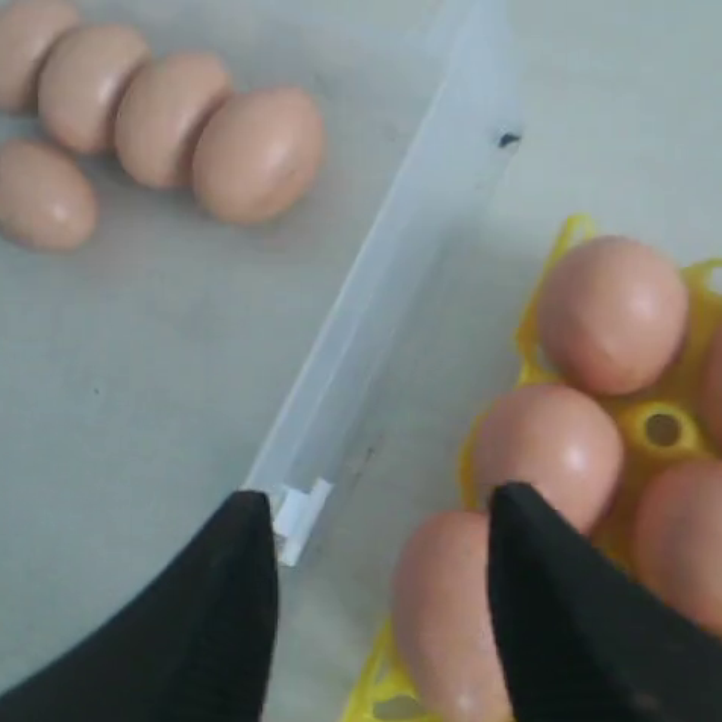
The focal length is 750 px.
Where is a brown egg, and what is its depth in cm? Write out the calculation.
Pixel: (613, 302)
Edge pixels: (612, 237), (612, 393)
Apparent size = 393 - 237 = 156 px
Physical size ≈ 4.4 cm
Distance from the camera = focal length * physical size / apparent size = 750 * 4.4 / 156 = 21.2 cm
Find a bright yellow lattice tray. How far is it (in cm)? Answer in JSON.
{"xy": [657, 423], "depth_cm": 21.1}
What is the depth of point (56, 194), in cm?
29.0
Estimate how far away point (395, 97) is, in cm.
31.4
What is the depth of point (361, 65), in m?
0.322
